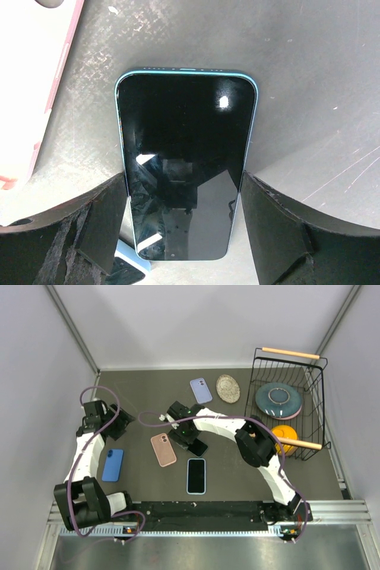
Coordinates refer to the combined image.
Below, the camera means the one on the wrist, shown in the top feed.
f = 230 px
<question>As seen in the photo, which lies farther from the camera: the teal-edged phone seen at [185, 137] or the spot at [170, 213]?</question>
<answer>spot at [170, 213]</answer>
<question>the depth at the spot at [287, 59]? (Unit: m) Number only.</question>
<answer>0.112</answer>
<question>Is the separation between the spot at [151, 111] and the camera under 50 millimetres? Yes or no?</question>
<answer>No.</answer>
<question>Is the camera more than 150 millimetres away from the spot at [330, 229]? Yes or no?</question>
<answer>No.</answer>
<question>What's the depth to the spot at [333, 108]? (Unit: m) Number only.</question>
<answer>0.127</answer>
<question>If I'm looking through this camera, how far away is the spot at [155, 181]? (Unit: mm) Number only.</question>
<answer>145</answer>
